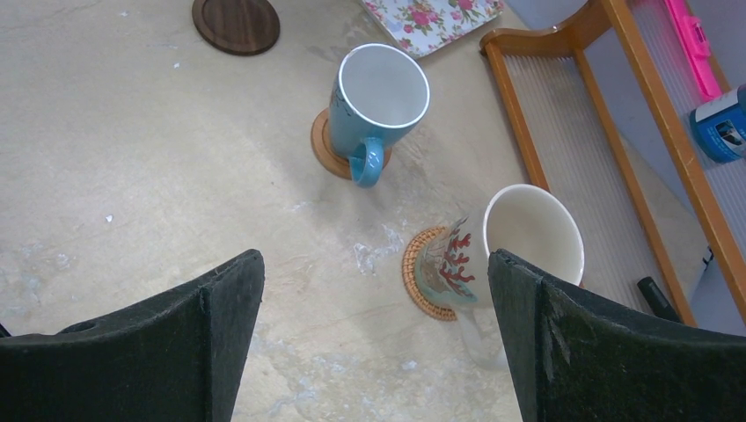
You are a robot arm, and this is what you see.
the light blue cup at [379, 105] how wide
A: 0.13 m B: 0.25 m C: 0.07 m D: 0.04 m

C

What's the span of the light blue cup at [379, 105] along its longest direction?
A: 0.06 m B: 0.11 m

B

From this vantage point, how far off is the tan coaster at [436, 311]?
A: 0.39 m B: 1.14 m C: 1.95 m D: 0.67 m

A

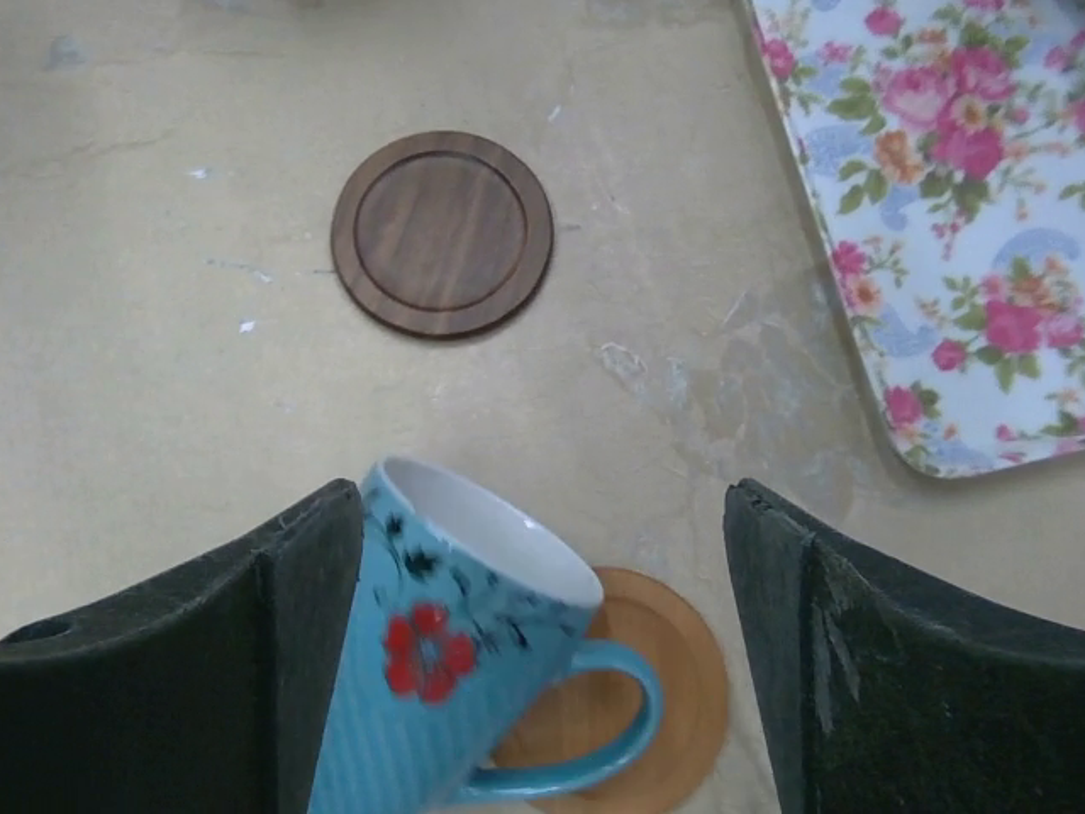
the coaster at [445, 212] how wide
A: 0.09 m B: 0.06 m

A

From this vantage point, how far off is the coaster at [445, 212]?
A: 0.15 m B: 0.21 m C: 0.30 m

C

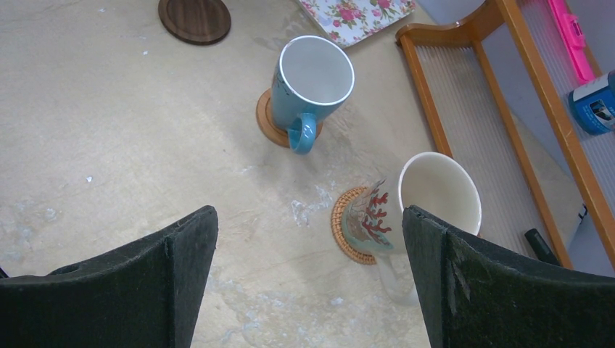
From this vantage point, how far off is the light blue cup at [312, 86]?
A: 0.37 m B: 0.20 m

A

